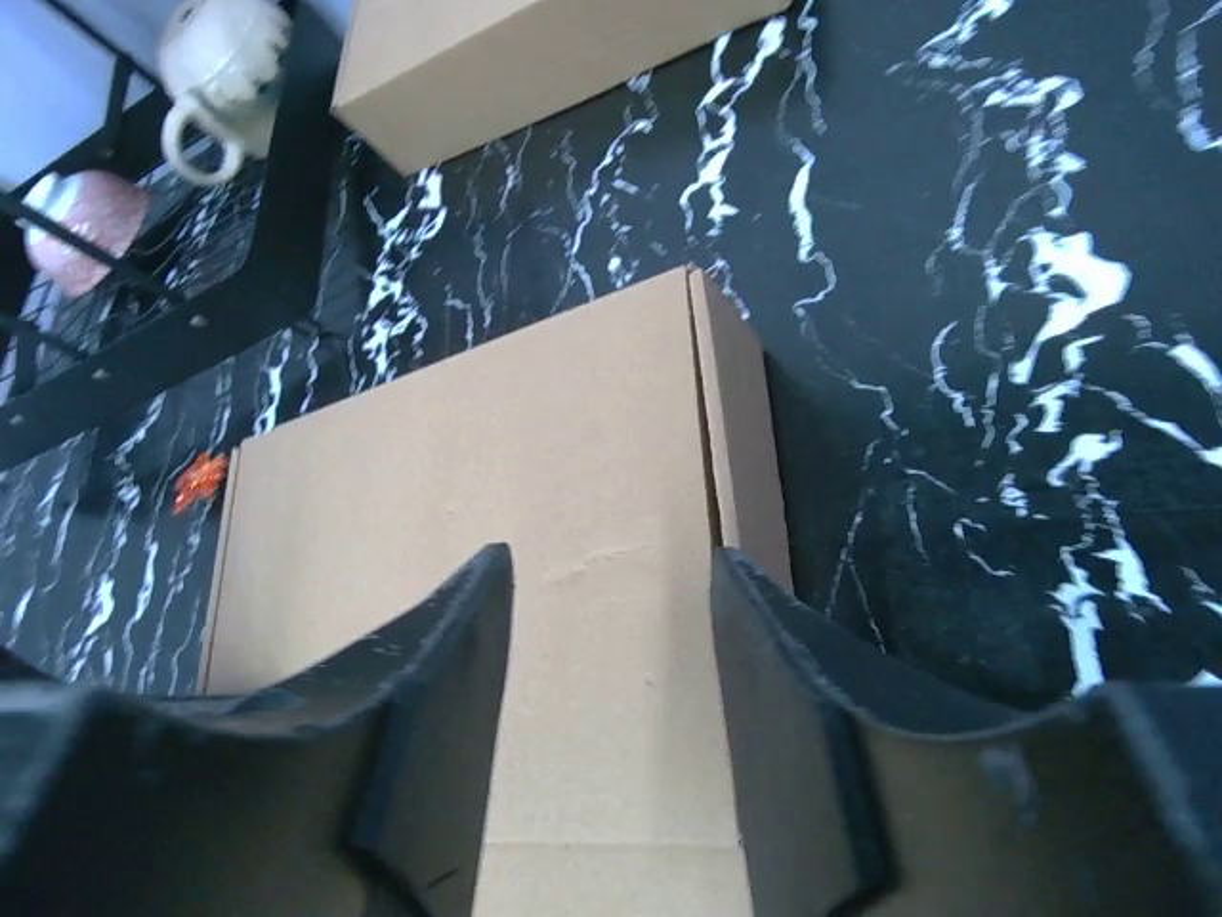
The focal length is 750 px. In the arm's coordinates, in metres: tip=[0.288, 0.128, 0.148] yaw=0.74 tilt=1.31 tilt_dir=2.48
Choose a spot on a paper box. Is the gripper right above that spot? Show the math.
Paper box: pixel (480, 480)
Going straight down, the gripper lands at: (829, 650)
Offset right in the image: about -0.103 m
Offset up in the image: about 0.063 m
Image right, in the arm's axes = (cos(yaw), sin(yaw)) = (cos(0.74), sin(0.74)) = (0.738, 0.674)
Image up, in the arm's axes = (-sin(yaw), cos(yaw)) = (-0.674, 0.738)
Move = offset right * image right + offset up * image up = -0.103 * (0.738, 0.674) + 0.063 * (-0.674, 0.738) = (-0.118, -0.023) m
Goal = tip + move = (0.288, 0.128) + (-0.118, -0.023) = (0.170, 0.105) m
Length of the move = sqrt((-0.118)^2 + (-0.023)^2) = 0.120 m
Lined up (within 0.02 m)? 0.120 >= 0.02, so no
